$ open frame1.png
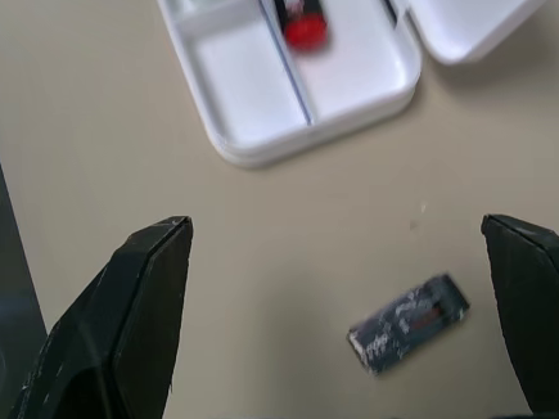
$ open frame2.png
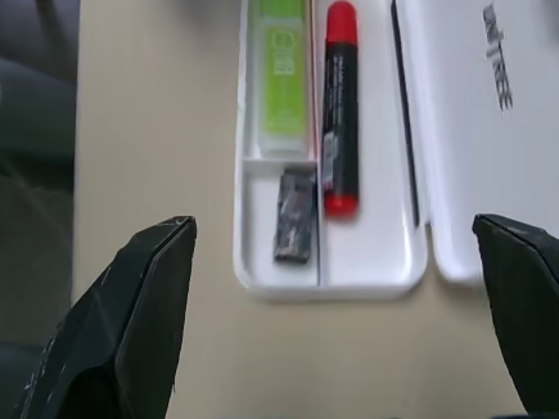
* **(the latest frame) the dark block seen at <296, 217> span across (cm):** 1.8
